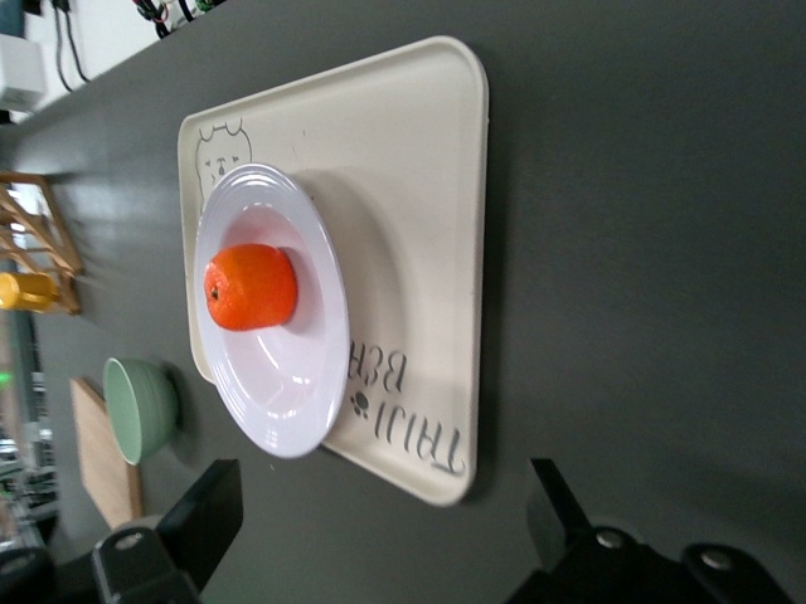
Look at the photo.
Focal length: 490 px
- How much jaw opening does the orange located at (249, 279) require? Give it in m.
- Roughly 0.066 m.
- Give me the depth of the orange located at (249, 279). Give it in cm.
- 34.8 cm from the camera.
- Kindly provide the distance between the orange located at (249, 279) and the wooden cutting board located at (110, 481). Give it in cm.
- 74.8 cm
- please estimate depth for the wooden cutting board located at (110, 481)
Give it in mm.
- It's 866 mm away.
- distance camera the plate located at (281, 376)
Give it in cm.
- 41.7 cm, roughly.
